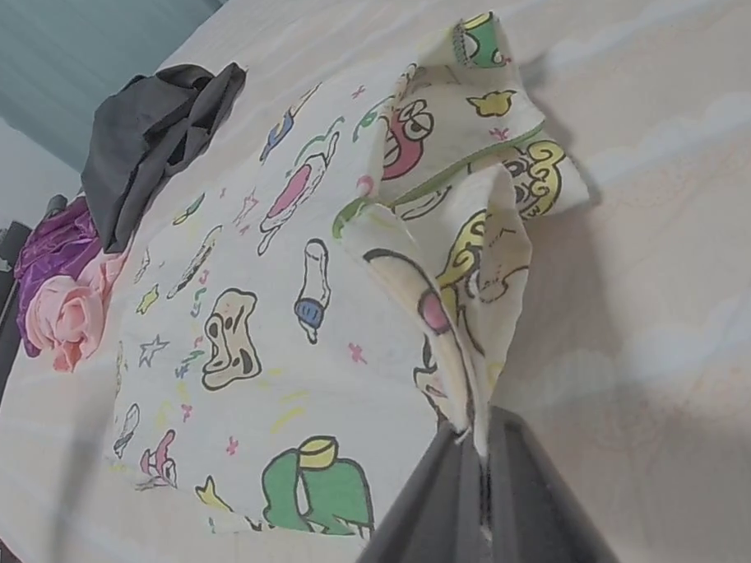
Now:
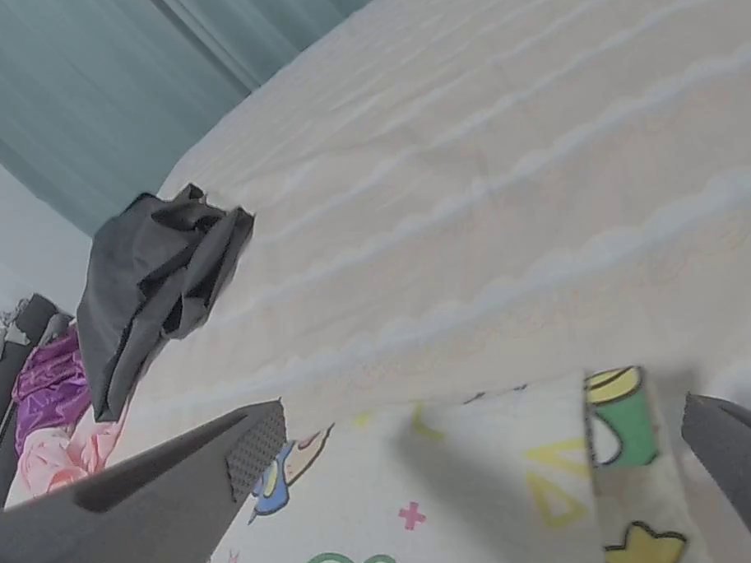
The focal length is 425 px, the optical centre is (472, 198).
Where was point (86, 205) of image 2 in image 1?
[61, 130]
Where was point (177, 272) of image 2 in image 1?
[178, 123]
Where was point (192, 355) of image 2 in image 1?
[194, 172]
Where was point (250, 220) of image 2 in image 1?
[243, 73]
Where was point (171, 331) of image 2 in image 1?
[175, 163]
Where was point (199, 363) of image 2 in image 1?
[203, 172]
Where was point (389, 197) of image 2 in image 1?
[360, 26]
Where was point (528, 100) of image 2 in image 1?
out of view
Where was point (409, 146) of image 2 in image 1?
out of view
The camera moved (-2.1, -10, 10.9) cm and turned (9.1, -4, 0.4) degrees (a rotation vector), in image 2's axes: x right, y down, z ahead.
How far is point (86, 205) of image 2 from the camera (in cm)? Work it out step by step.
Same point in image 1: (61, 130)
Lens distortion: too large to triangulate
Depth by eye ≈ 179.2 cm
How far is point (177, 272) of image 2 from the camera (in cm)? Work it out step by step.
Same point in image 1: (178, 123)
Lens distortion: too large to triangulate
Depth by eye ≈ 41.9 cm
